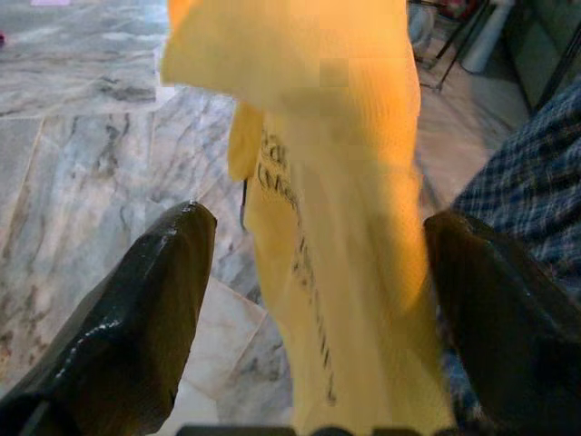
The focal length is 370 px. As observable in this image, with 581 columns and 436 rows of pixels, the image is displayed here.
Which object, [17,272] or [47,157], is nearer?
[17,272]

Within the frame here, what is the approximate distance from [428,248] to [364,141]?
0.092 ft

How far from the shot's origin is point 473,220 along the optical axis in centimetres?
8.0

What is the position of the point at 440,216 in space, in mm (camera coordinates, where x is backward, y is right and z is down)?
(-80, 33, 0)

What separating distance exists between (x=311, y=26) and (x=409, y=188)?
4.4 centimetres

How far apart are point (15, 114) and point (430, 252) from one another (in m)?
1.321

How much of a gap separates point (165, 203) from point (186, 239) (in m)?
0.941

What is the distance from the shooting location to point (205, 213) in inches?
3.94

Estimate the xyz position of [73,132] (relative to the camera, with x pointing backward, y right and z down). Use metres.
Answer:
(-1.060, -0.624, -0.237)

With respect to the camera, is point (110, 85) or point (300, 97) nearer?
point (300, 97)

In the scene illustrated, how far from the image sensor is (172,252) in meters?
0.071

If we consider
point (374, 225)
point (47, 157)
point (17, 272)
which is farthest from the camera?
point (47, 157)

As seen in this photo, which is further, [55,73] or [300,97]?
[55,73]

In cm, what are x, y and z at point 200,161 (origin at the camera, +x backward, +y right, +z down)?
(-105.6, -25.5, -15.2)

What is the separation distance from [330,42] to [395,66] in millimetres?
16

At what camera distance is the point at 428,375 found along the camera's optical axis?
8.2 centimetres

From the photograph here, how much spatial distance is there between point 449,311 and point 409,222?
0.020 meters

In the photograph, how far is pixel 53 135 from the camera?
1.043 metres

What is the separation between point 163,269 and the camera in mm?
67

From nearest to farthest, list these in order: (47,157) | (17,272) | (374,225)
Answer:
1. (374,225)
2. (17,272)
3. (47,157)

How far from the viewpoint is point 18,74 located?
1.158 metres

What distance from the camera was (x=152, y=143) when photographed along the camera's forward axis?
107.2 cm

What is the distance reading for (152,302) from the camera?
0.062 metres
